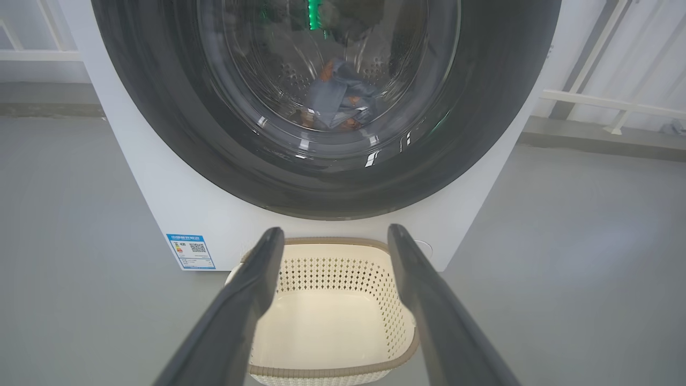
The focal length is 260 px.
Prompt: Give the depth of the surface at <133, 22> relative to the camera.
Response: about 23.8 centimeters

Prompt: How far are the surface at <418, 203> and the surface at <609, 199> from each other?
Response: about 93.7 centimeters

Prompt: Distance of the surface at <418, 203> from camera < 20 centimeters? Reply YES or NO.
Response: NO

